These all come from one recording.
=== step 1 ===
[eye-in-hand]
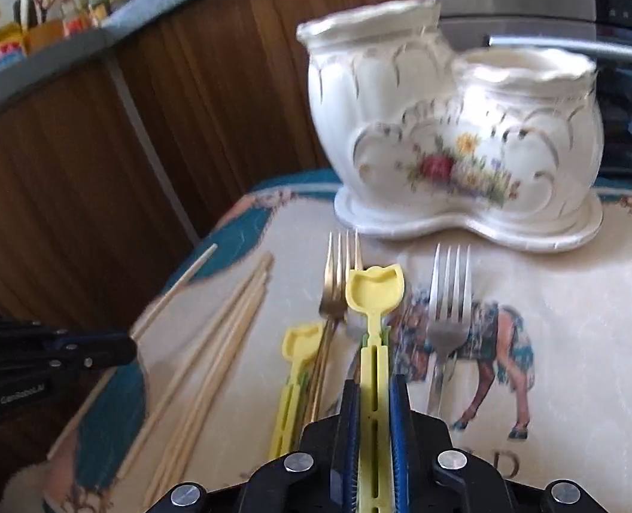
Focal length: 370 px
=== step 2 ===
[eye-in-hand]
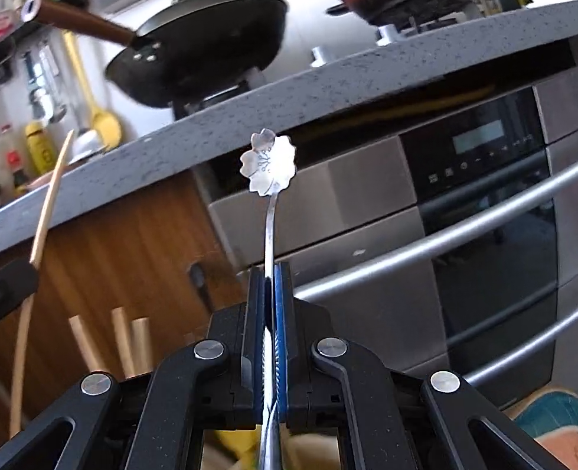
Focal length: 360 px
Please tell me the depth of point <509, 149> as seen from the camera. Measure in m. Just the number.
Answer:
0.350
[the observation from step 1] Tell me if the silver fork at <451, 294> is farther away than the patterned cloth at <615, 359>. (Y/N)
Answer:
Y
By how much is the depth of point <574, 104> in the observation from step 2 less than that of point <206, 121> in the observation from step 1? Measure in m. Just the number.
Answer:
0.187
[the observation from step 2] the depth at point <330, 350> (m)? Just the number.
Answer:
0.083
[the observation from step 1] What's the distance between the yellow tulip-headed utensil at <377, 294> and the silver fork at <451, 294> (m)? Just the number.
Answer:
0.073
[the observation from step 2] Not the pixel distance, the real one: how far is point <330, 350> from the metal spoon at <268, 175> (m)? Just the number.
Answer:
0.089
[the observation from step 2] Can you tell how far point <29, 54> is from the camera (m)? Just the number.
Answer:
0.711
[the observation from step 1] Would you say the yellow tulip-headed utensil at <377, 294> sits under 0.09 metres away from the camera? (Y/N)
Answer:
N
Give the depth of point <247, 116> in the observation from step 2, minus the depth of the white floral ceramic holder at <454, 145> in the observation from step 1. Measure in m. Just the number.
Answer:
0.122
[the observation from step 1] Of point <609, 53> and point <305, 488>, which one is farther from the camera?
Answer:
point <609, 53>
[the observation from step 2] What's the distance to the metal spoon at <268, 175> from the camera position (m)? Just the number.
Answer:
0.153
